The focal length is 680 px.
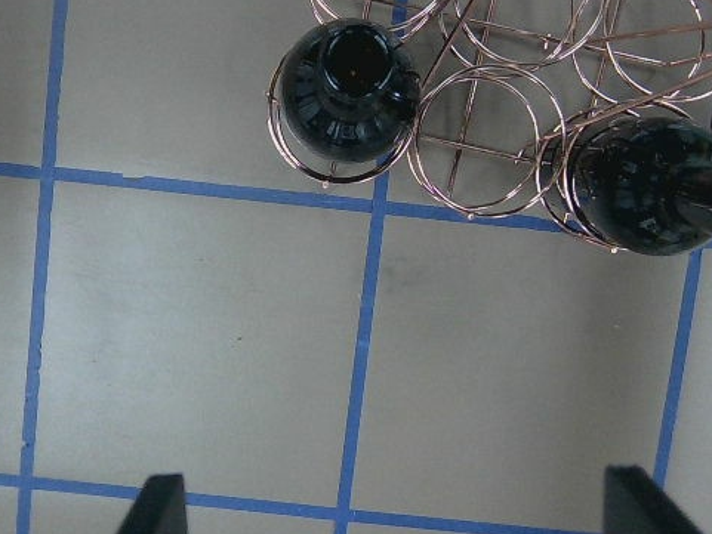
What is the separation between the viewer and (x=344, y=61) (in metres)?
0.25

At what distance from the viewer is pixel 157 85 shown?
0.49 meters

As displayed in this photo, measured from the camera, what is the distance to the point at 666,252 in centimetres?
34.2

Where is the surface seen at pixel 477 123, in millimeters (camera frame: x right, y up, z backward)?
(88, 104, -492)

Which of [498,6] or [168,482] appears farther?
[498,6]

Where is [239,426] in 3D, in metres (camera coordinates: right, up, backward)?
(-0.089, -0.121, -0.525)

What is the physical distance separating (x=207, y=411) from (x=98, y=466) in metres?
0.10

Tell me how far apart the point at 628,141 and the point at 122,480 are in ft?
1.42

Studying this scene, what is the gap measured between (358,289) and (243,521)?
0.661 ft

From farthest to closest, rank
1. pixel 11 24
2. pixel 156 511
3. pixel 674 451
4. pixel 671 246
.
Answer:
pixel 674 451 > pixel 11 24 > pixel 671 246 > pixel 156 511

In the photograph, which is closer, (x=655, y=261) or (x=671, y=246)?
(x=671, y=246)

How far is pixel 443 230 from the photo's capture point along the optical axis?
504 millimetres

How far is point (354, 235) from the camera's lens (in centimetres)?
50.4

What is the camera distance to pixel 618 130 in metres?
0.36

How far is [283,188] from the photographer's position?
0.50 m

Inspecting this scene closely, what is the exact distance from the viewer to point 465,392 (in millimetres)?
523

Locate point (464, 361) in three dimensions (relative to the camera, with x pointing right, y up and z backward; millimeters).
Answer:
(81, -71, -519)

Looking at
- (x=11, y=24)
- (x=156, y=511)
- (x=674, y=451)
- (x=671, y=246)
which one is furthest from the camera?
(x=674, y=451)

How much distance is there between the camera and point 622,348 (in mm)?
519

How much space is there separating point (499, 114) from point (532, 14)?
75mm

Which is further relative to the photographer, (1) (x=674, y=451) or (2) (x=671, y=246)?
(1) (x=674, y=451)

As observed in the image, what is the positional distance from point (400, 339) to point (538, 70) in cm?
22.1

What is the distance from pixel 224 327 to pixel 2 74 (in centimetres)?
24.5
